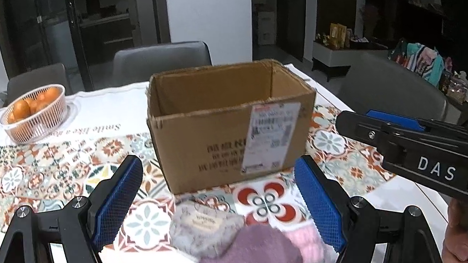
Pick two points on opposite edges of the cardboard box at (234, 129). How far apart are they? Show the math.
Real size ~ 20.4 cm
Opposite edges: (224, 65), (243, 179)
Size in the image = sqrt((243 - 224)**2 + (179 - 65)**2) = 116 px
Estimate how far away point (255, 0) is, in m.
3.584
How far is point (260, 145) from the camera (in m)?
0.311
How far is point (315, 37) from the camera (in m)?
2.479
